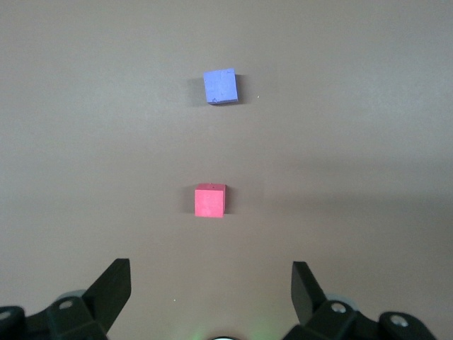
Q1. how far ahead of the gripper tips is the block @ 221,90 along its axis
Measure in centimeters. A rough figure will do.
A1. 39 centimeters.

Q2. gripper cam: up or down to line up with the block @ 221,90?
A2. Up.

